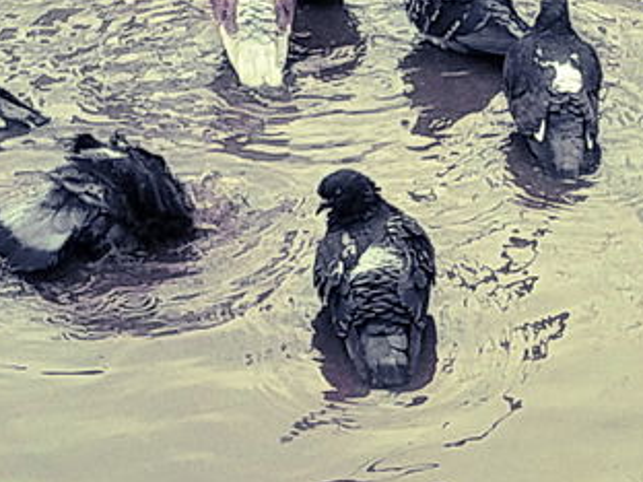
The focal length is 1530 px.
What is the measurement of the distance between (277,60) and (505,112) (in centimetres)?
90

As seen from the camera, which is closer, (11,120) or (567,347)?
(567,347)

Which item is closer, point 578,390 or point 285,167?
point 578,390

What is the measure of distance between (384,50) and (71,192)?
6.61 ft

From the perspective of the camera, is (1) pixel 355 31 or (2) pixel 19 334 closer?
(2) pixel 19 334

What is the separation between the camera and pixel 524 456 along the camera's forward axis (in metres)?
4.07

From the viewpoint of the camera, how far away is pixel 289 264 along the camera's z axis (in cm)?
479

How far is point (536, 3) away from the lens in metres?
6.56

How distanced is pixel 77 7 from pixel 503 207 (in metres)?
2.39

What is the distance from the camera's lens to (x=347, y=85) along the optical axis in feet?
19.8

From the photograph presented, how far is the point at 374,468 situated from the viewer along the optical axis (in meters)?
4.01

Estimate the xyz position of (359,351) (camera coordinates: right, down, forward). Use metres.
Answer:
(0.11, 0.30, 4.19)

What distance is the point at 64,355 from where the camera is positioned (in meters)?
4.45

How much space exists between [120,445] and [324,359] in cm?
63

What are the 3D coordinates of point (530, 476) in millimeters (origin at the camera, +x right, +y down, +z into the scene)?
(550, 619, 4015)

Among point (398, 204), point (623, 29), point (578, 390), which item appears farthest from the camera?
point (623, 29)

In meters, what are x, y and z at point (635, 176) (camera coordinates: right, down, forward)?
(1.09, -0.22, 5.23)

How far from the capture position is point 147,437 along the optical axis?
417cm

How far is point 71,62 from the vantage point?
613 centimetres

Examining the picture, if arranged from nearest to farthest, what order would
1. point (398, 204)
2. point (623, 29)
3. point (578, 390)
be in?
1. point (578, 390)
2. point (398, 204)
3. point (623, 29)

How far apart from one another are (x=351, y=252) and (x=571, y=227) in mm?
1000

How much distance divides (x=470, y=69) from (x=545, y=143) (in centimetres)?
97

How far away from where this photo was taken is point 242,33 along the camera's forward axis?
586cm
